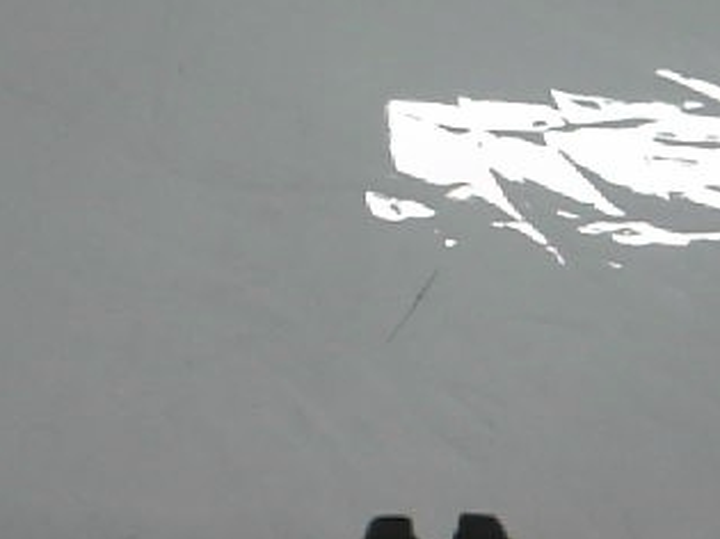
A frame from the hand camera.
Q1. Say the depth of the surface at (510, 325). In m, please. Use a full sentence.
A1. Seen from the camera, the surface at (510, 325) lies at a depth of 0.215 m.

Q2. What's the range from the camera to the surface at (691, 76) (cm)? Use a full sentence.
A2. Relative to the camera, the surface at (691, 76) sits at a depth of 23.8 cm.

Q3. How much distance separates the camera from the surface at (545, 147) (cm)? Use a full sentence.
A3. The distance from the camera to the surface at (545, 147) is 23.0 cm.

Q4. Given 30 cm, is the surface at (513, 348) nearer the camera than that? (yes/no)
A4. yes

